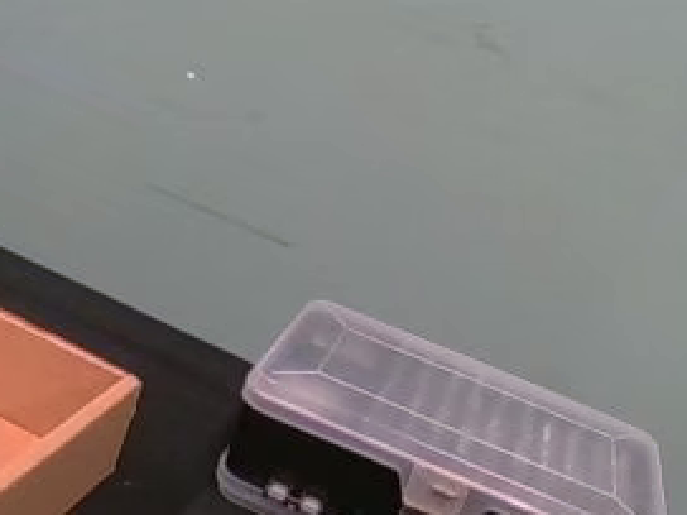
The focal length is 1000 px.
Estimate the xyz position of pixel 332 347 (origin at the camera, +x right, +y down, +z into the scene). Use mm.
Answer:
(-5, 35, 378)

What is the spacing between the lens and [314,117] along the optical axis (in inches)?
27.07

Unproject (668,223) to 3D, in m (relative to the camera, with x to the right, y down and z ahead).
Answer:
(0.203, -0.020, 0.636)

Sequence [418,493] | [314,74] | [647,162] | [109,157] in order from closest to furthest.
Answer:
[418,493] → [647,162] → [314,74] → [109,157]

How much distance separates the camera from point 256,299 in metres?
0.738

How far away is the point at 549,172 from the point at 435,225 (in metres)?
0.083

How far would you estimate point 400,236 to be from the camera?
0.692m

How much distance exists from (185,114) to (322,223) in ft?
0.408

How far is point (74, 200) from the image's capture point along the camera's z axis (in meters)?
0.760

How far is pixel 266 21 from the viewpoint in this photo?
2.230 ft

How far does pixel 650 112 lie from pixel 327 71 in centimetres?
20.8

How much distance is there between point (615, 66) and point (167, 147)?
1.022 feet

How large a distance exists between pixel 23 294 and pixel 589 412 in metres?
0.248

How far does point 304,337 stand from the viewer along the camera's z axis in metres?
0.381

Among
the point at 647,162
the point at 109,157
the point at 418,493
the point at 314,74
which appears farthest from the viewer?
the point at 109,157

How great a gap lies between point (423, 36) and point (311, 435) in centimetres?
37.6

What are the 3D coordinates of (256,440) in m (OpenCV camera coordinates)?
(-0.031, 0.064, 0.343)

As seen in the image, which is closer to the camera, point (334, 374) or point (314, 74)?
point (334, 374)

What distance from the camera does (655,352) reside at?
26.01 inches

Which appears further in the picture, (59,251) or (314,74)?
(59,251)

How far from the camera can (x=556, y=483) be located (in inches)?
13.88

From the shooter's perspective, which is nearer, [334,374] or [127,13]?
[334,374]

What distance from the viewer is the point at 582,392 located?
68.4cm
